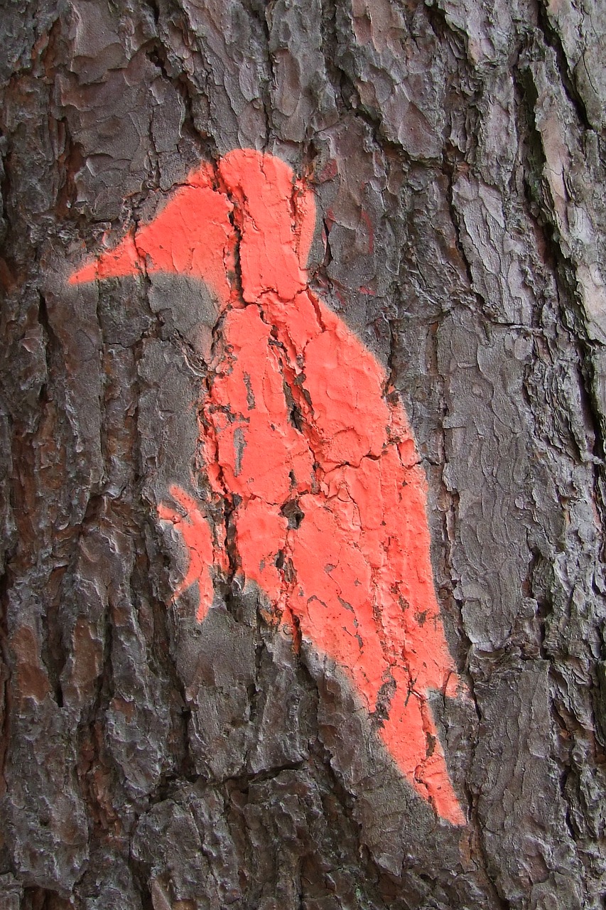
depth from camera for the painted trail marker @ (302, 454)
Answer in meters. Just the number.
0.346
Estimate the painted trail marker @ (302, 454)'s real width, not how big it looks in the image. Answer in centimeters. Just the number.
8.8
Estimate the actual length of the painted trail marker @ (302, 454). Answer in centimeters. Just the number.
24.0
